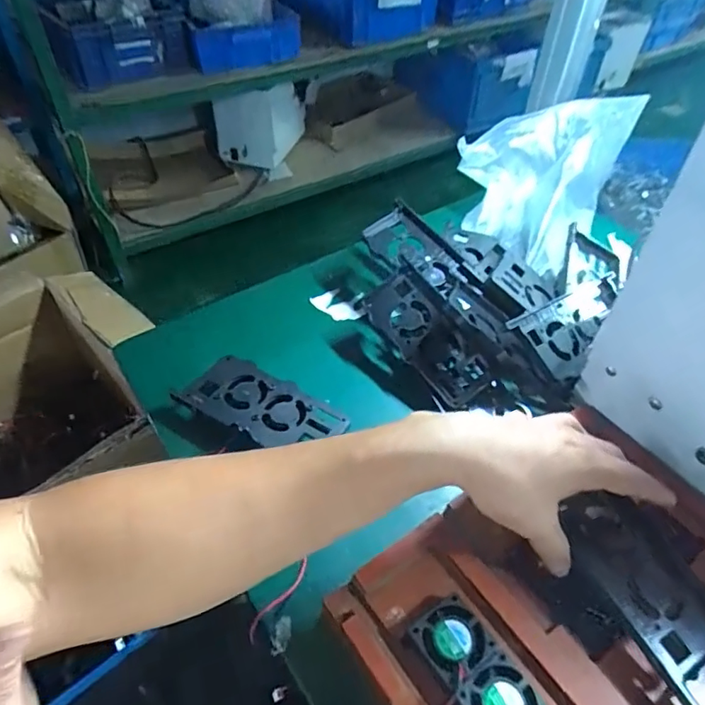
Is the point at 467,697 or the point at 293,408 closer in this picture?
the point at 467,697

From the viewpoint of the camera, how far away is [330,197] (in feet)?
6.545

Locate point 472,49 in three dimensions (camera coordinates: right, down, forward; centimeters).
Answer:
(47.1, -119.1, 207.0)

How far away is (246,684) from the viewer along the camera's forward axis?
486mm

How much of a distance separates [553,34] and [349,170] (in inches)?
60.30

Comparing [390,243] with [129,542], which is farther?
[390,243]

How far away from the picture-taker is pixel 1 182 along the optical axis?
1256 mm

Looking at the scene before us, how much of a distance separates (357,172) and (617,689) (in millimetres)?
1896

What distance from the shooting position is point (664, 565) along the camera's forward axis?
35.1cm

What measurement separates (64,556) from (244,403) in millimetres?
199

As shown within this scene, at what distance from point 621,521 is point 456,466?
0.158 m

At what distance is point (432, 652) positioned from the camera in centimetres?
30.9

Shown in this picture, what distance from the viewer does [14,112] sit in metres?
1.455

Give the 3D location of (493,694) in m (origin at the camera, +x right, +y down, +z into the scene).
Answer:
(0.079, 0.191, 0.295)

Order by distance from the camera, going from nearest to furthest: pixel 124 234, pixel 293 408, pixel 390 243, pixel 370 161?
pixel 293 408
pixel 390 243
pixel 124 234
pixel 370 161

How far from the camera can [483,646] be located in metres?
0.311

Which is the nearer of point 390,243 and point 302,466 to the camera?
point 302,466

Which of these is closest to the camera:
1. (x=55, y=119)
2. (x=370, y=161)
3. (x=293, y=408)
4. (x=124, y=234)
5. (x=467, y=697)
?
(x=467, y=697)

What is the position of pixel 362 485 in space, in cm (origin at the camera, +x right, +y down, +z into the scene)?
(0.5, 7.3, 28.9)

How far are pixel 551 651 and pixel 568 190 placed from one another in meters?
0.435

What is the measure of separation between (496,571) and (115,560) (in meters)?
0.236

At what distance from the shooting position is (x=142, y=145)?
1903 mm

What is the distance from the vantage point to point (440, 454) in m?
0.287
